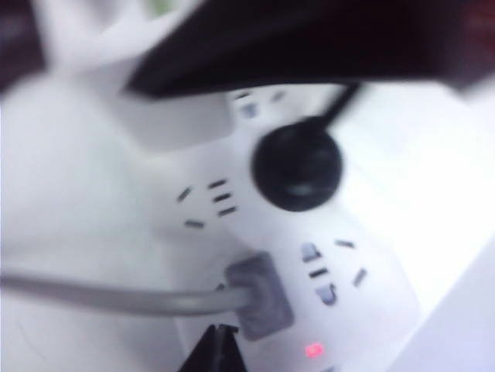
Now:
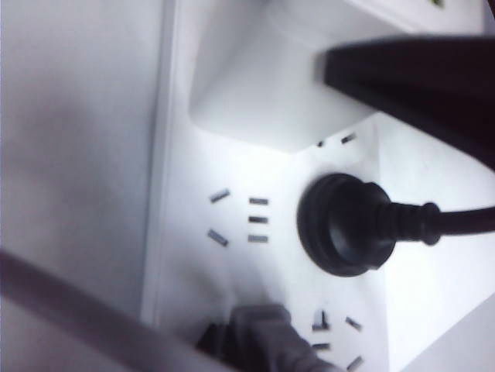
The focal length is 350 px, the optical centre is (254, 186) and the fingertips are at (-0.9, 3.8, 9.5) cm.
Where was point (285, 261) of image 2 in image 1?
[257, 218]
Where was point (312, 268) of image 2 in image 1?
[283, 214]
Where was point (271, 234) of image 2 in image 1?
[236, 203]
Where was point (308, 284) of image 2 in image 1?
[285, 227]
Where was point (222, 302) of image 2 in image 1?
[214, 266]
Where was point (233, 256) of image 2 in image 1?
[212, 231]
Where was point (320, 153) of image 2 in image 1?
[255, 122]
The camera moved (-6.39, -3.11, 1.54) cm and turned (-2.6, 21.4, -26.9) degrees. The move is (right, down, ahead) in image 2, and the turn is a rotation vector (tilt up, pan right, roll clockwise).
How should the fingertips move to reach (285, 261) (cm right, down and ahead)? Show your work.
In image 1: (257, 218)
Lens distortion: small
With the camera's turn undone = (257, 218) rotated by (2.6, -21.4, 26.9) degrees = (113, 170)
Parallax in x = 113 − 285 = -172 px
Pixels from centre = 113 − 254 = -141 px
Depth = (focal length × move right − pixels from centre × move ahead) / parallax = (350 × (-6.39) − (-141) × 1.54) / (-172) = (-2236.5 − (-217.14)) / (-172) = -2019.36 / (-172) = 11.7 cm
Right of the camera = (x − centre x) × depth / focal length = (285 − 254) × 11.7 / 350 = 1.0 cm
Down from the camera = (y − centre y) × depth / focal length = (261 − 186) × 11.7 / 350 = 2.5 cm
Offset = (right, down, depth) − fingertips = (1.0, 2.5, 11.7) − (-0.9, 3.8, 9.5) = (1.9, -1.3, 2.2) cm
Is that point where the fingertips would close? no
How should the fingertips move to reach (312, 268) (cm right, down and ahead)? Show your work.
In image 1: (283, 214)
Lens distortion: small
With the camera's turn undone = (283, 214) rotated by (2.6, -21.4, 26.9) degrees = (141, 179)
Parallax in x = 141 − 312 = -171 px
Pixels from centre = 141 − 254 = -113 px
Depth = (focal length × move right − pixels from centre × move ahead) / parallax = (350 × (-6.39) − (-113) × 1.54) / (-171) = (-2236.5 − (-174.02)) / (-171) = -2062.48 / (-171) = 12.1 cm
Right of the camera = (x − centre x) × depth / focal length = (312 − 254) × 12.1 / 350 = 2.0 cm
Down from the camera = (y − centre y) × depth / focal length = (268 − 186) × 12.1 / 350 = 2.8 cm
Offset = (right, down, depth) − fingertips = (2.0, 2.8, 12.1) − (-0.9, 3.8, 9.5) = (2.9, -1.0, 2.6) cm
Is that point where the fingertips would close? no
